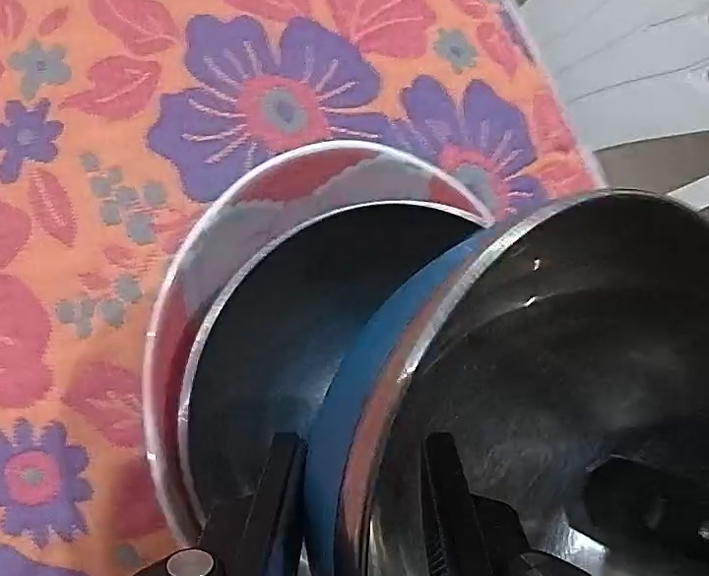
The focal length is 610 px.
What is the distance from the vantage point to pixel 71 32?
220 mm

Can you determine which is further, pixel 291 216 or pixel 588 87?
pixel 588 87

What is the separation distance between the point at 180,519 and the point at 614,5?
601mm

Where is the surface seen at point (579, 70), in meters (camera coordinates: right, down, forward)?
(0.229, -0.223, 0.559)

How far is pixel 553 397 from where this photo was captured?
0.477 feet

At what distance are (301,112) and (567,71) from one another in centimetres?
42.2

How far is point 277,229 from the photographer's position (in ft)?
0.541

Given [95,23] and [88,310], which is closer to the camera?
[88,310]

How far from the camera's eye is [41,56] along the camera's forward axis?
212mm

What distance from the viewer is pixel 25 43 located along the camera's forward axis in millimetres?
210

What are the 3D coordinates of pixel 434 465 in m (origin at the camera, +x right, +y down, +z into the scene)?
(0.015, 0.032, 0.107)

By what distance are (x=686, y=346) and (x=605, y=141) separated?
479 millimetres

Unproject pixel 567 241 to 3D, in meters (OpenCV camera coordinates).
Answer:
(0.045, -0.010, 0.121)

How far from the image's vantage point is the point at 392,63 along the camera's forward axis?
0.929 ft

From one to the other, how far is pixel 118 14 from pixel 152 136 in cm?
6.6

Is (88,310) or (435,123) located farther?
(435,123)

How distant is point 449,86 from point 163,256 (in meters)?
0.169

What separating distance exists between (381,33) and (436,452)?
0.238m

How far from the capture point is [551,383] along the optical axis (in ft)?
0.472

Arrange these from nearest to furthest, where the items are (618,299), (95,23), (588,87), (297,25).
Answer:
1. (618,299)
2. (95,23)
3. (297,25)
4. (588,87)

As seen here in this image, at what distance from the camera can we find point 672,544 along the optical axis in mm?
115

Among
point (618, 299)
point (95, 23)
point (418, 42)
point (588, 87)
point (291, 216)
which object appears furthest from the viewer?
point (588, 87)

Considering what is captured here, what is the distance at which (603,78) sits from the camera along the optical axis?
54.3 cm
